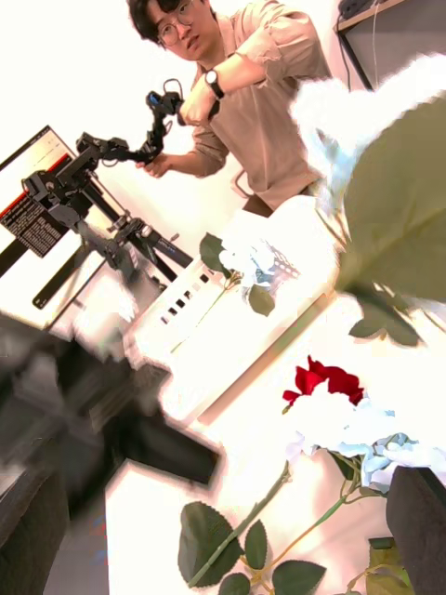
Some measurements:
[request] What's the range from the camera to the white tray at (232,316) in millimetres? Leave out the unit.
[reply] 736
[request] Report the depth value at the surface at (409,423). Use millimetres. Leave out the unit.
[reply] 299
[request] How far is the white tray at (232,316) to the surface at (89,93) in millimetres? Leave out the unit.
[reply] 1601
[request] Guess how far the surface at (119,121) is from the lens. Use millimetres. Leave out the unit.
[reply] 1849
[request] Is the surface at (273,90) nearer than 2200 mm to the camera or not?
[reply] Yep.
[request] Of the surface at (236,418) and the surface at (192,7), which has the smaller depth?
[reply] surface at (236,418)
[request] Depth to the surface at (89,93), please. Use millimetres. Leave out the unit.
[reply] 1764
